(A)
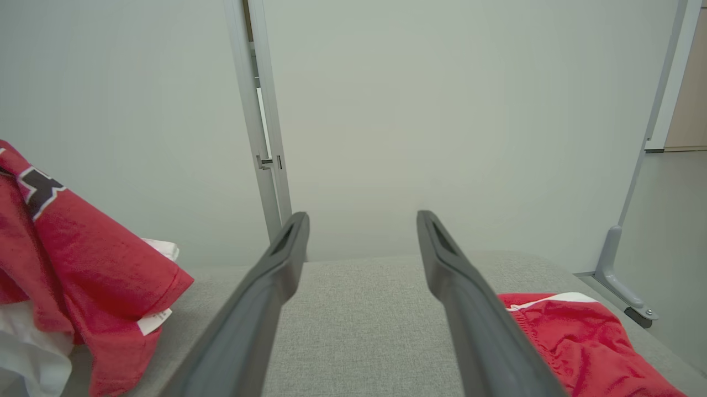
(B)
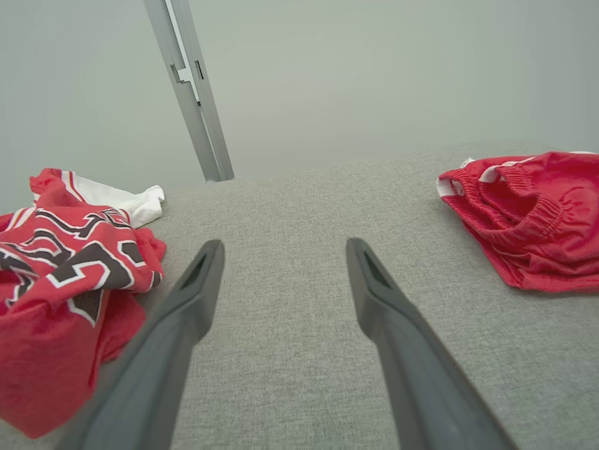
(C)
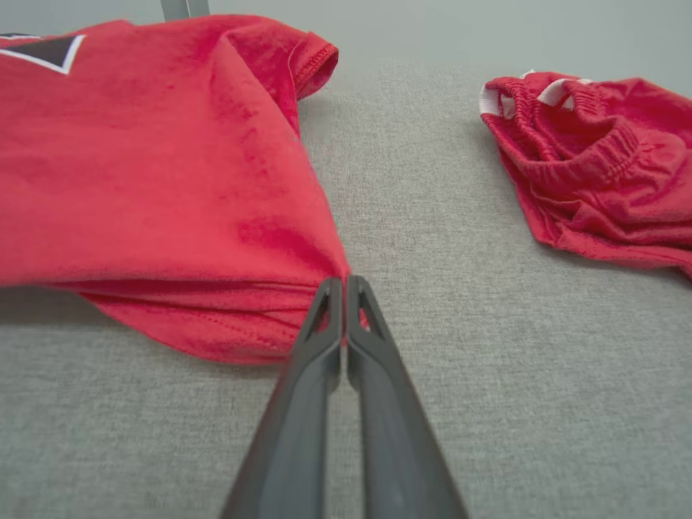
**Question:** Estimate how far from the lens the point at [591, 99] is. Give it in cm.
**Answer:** Around 20 cm.

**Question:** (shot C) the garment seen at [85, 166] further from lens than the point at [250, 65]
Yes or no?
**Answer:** No.

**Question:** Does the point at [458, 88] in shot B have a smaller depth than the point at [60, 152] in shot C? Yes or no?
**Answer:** No.

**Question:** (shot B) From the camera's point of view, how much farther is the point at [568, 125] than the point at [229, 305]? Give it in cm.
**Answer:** Around 51 cm.

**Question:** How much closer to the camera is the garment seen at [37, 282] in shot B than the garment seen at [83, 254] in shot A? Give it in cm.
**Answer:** 10 cm.

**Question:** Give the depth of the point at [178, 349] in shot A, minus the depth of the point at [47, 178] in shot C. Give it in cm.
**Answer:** 17 cm.

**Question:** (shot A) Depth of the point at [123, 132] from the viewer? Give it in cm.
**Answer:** Around 65 cm.

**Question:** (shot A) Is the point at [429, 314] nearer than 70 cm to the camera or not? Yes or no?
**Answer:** Yes.

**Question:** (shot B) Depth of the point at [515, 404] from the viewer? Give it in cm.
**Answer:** Around 16 cm.

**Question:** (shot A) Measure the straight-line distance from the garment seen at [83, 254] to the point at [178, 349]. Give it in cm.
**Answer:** Around 14 cm.

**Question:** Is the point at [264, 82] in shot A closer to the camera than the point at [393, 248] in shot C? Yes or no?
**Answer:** No.

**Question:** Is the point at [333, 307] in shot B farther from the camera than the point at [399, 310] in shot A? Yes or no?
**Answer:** No.

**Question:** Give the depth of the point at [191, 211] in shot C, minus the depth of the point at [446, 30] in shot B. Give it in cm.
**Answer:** -47 cm.

